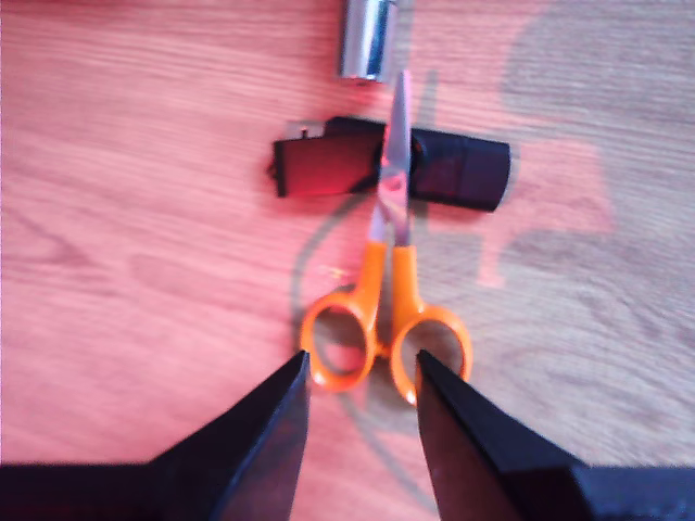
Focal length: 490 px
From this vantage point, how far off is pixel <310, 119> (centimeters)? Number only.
16.2

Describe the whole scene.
A wood-grain surface is lit partly by reddish light, with greyer shadowed areas on the right. Orange-handled scissors rest over a dark, elongated object, and a shiny metallic cylinder is partly visible at the top. Two black gripper fingers reach in from the bottom edge.

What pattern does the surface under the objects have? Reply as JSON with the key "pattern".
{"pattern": "wood grain"}

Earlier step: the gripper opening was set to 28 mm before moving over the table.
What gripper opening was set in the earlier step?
28 mm

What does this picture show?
A pair of scissors with orange handles lies across a dark object on a wood-grain surface, with black gripper fingers at the bottom edge.

